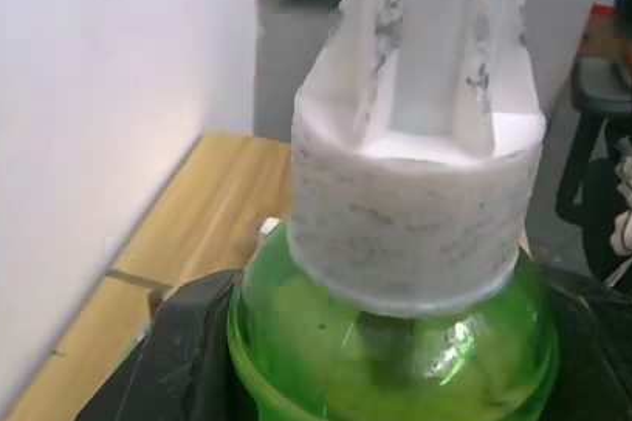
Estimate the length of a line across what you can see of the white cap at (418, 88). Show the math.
True size ≈ 2.2 cm
Endpoints: (304, 84), (535, 94)
Size in the image = √((535 - 304)² + (94 - 84)²) = 231 px
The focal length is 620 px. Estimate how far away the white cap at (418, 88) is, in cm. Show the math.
Distance from the camera = focal length × true size / size in the image = 620 × 2.2 / 231 = 5.9 cm
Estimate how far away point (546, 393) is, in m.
0.070
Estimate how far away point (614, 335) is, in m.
0.068
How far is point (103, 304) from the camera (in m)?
0.386
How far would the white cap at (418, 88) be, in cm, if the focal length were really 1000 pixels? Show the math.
Distance from the camera = focal length × true size / size in the image = 1000 × 2.2 / 231 = 9.5 cm
